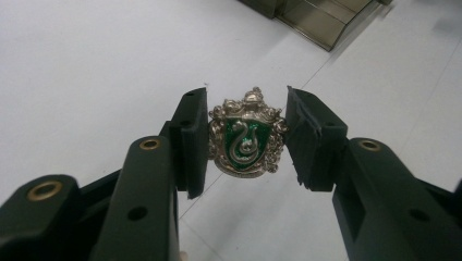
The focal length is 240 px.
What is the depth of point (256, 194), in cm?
16.2
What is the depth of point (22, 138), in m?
0.173
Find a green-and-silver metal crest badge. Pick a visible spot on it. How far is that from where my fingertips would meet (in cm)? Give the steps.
Where the fingertips would meet: at (241, 120), depth ≈ 10.8 cm
Green-and-silver metal crest badge: at (247, 135), depth ≈ 9.1 cm
Ahead = object depth − fingertip depth = 9.1 − 10.8 = -1.7 cm
Right of the fingertips ≈ 0.2 cm
Down from the fingertips ≈ 0.6 cm
Total distance = √(ahead² + right² + down²) = √((-1.7)² + 0.2² + 0.6²) = 1.8 cm
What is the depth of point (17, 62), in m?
0.208
